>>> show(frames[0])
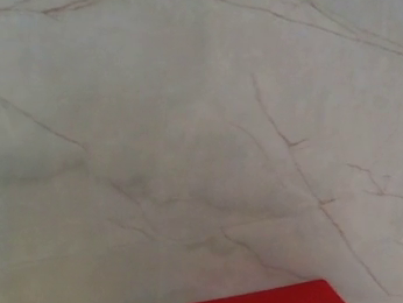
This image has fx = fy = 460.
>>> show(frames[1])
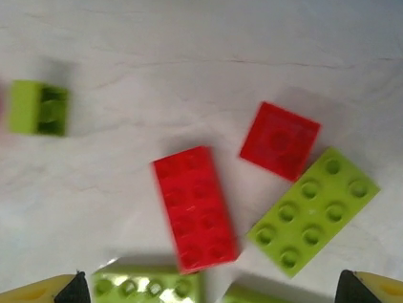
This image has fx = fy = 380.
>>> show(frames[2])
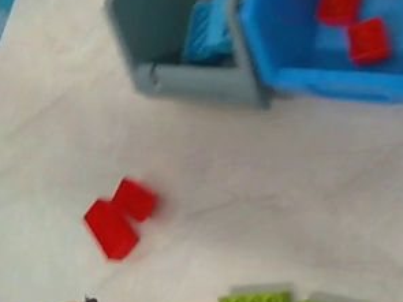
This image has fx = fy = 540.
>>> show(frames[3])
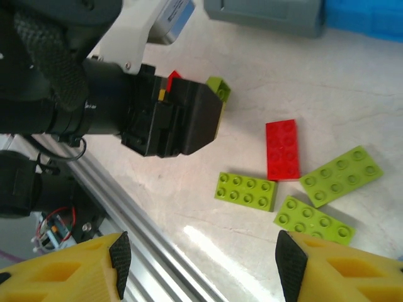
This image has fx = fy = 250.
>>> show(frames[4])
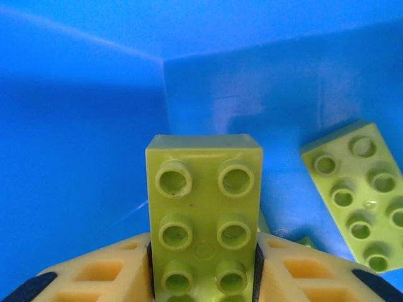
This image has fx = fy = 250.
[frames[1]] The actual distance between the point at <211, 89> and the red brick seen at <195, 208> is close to 0.07 m.
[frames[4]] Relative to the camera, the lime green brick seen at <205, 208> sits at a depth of 0.07 m.
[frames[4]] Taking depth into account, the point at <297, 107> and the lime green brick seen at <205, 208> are 0.08 m apart.
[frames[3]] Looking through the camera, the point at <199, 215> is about 0.31 m away.
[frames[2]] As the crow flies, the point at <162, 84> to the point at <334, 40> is 0.17 m.
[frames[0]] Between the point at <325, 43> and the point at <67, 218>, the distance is 0.06 m.
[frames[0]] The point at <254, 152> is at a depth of 0.09 m.
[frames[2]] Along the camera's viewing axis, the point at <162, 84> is 0.54 m out.
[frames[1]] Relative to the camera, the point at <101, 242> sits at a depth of 0.24 m.
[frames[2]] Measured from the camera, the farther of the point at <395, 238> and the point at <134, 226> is the point at <134, 226>.
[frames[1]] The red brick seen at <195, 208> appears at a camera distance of 0.20 m.
